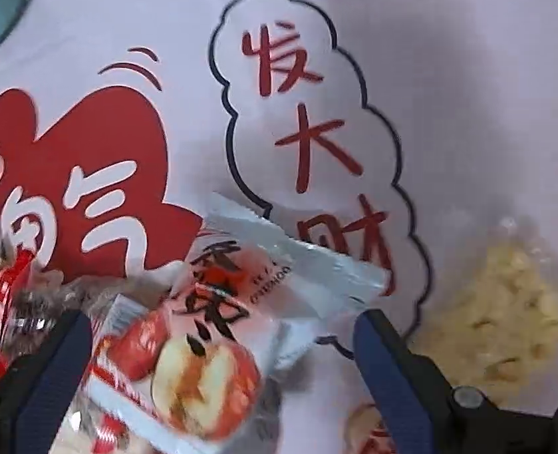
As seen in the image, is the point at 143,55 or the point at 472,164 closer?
the point at 472,164

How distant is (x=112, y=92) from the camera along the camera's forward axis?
0.224 meters

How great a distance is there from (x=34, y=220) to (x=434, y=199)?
226mm

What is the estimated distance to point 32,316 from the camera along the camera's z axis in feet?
0.556

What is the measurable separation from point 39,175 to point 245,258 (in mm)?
152

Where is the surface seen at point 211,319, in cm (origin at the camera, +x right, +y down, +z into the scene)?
(-2.4, 3.3, 14.2)

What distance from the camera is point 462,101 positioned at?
0.682ft

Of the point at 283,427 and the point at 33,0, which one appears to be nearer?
the point at 283,427

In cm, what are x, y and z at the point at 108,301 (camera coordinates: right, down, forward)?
(-8.0, 3.7, 17.9)

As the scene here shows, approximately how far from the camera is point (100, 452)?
0.556 ft

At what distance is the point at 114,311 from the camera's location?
0.175 meters

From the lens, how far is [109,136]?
218 millimetres

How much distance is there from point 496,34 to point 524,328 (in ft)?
0.586

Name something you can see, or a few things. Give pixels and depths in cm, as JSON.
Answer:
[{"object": "pale yellow packet", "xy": [494, 313], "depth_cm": 15.6}]

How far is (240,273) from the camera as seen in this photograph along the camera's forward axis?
15.2cm

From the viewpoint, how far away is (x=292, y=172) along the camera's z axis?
207 mm

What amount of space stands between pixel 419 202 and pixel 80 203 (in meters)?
0.185

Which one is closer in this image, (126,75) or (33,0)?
(126,75)
